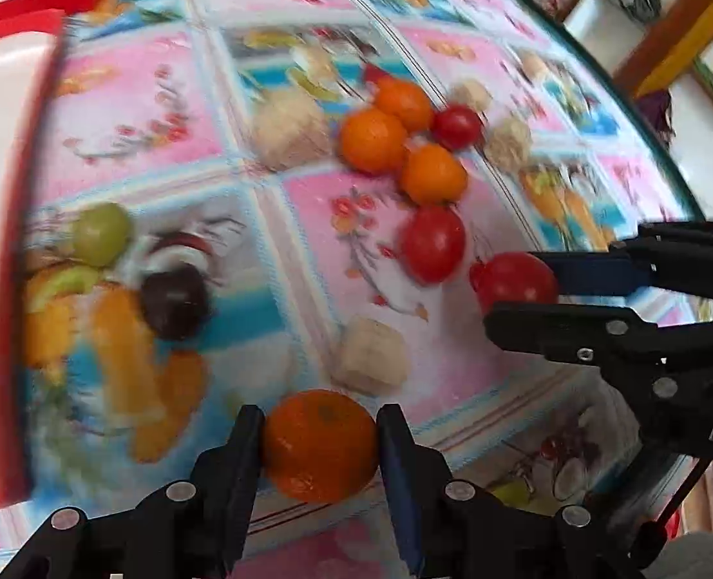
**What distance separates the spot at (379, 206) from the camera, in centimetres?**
From where the picture was taken, the spot at (379, 206) is about 19.4 cm away.

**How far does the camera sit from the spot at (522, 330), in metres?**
From the lens, the spot at (522, 330) is about 0.124 m away.

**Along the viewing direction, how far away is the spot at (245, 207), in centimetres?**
The camera is separated from the spot at (245, 207) by 17.2 cm.

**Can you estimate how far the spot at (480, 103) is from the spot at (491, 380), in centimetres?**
The spot at (491, 380) and the spot at (480, 103) sit about 17.9 cm from each other.

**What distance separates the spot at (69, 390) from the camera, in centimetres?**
The camera sees the spot at (69, 390) at a depth of 11.8 cm.

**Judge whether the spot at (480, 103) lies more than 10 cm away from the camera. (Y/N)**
Y

